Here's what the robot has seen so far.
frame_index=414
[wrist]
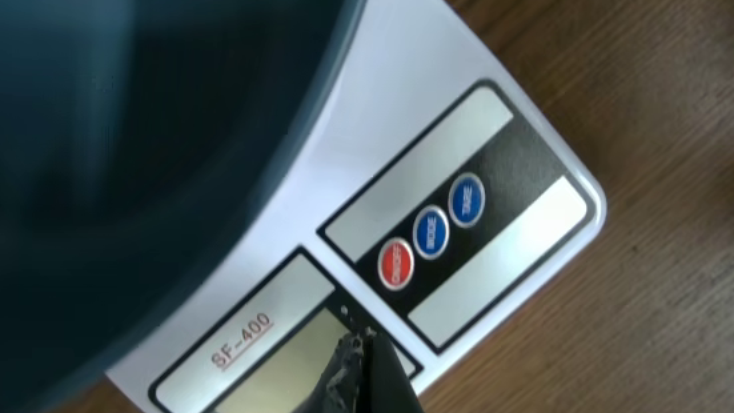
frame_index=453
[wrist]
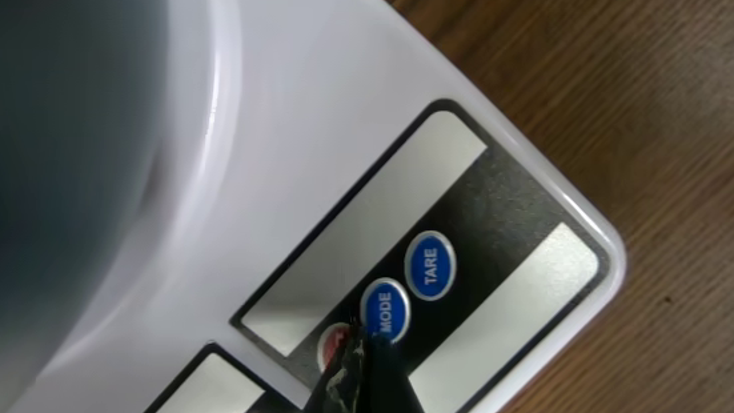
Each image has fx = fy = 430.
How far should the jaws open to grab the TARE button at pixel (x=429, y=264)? 0.011 m.
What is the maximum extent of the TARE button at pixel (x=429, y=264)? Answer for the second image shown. 0.016 m.
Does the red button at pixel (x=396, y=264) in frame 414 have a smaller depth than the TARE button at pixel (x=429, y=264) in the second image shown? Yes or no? No.
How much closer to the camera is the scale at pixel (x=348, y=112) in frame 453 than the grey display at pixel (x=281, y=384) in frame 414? 0.044 m.
